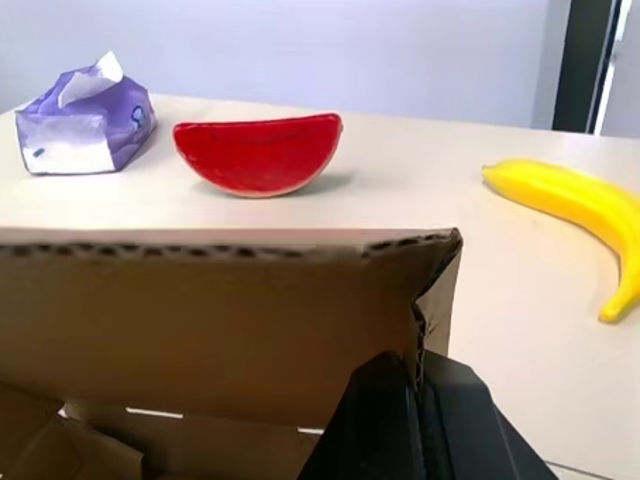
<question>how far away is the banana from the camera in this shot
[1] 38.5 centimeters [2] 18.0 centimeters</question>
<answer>1</answer>
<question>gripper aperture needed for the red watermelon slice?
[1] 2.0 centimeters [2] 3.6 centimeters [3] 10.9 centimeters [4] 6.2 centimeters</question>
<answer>4</answer>
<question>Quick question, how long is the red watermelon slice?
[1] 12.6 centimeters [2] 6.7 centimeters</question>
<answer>1</answer>
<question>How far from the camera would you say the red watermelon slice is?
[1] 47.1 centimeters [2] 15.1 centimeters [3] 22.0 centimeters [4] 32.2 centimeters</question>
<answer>1</answer>
